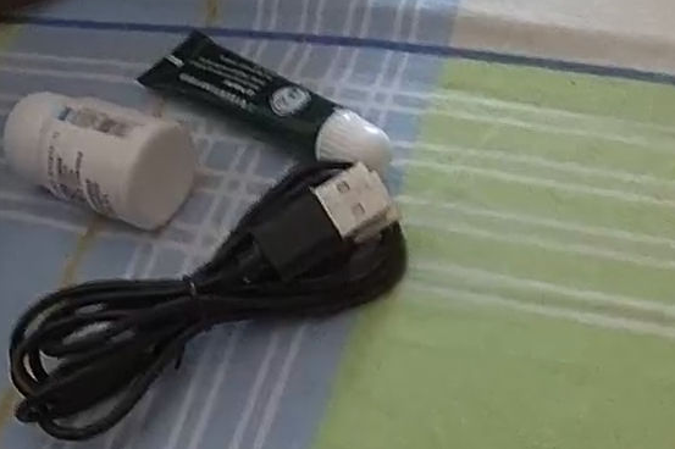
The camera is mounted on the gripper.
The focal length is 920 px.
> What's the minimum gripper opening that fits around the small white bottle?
26 millimetres
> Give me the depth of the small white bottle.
215 millimetres
